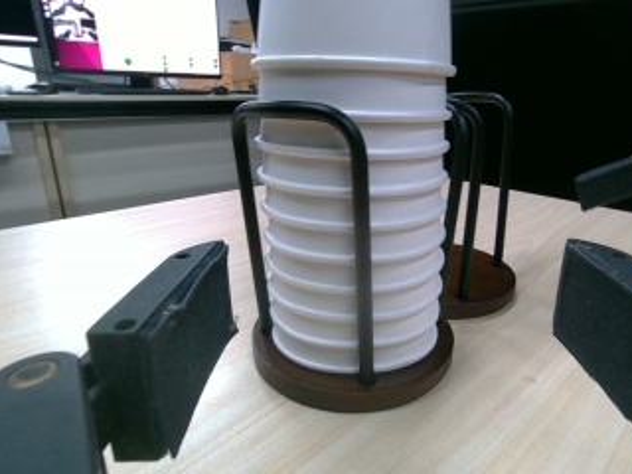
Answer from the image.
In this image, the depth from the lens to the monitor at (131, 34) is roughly 1.51m.
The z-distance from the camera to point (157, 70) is 1.59m.
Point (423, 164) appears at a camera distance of 0.17m.
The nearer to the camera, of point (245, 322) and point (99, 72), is point (245, 322).
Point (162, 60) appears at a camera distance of 1.60m.
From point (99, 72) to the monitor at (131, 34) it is 0.17m.
